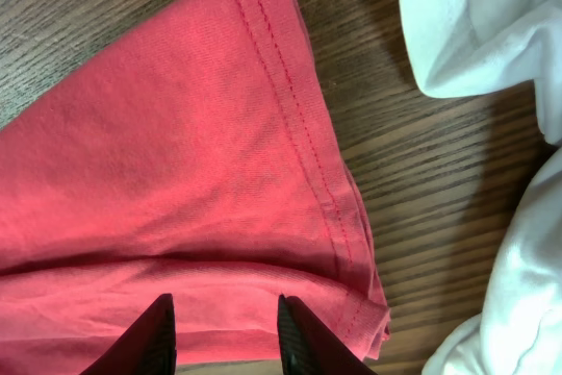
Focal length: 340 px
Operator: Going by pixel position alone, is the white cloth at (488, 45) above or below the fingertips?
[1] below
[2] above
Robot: 2
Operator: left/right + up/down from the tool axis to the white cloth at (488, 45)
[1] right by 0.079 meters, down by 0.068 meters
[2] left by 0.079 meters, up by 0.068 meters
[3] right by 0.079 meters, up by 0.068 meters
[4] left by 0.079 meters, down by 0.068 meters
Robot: 3
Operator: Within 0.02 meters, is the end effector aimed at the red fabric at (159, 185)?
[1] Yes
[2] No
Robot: 2
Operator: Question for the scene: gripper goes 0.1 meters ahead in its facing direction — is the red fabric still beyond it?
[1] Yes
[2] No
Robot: 2
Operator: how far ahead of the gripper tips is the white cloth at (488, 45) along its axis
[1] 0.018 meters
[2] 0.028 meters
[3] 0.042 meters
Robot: 3
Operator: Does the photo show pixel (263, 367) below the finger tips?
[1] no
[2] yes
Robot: 2
